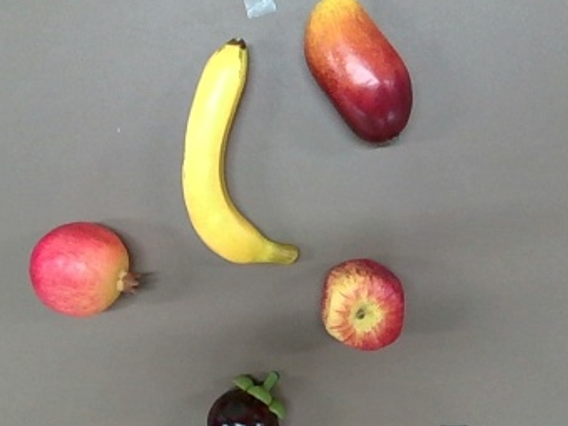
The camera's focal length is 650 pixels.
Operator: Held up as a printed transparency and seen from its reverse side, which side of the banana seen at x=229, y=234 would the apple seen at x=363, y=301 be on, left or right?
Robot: Left
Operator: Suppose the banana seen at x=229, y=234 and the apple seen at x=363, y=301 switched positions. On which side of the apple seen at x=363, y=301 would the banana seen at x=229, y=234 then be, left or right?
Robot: Right
